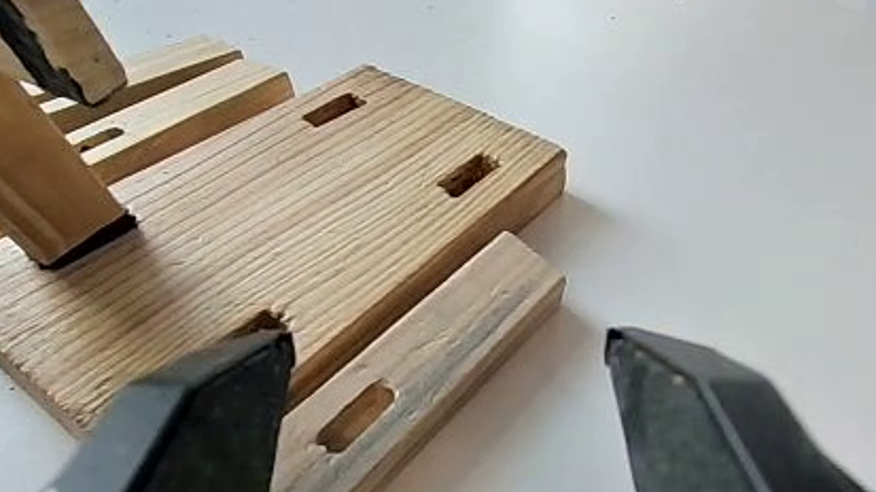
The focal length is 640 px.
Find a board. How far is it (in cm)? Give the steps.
Pixel: (319, 217)
Endpoints: (24, 383), (530, 133)
Size in the image = sqrt((530 - 24)^2 + (383 - 133)^2) = 564 px
Real size ≈ 20.2 cm
Distance = focal length * real size / size in the image = 640 * 20.2 / 564 = 22.9 cm
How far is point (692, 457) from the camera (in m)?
0.072
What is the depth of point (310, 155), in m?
0.264
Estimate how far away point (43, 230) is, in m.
0.203
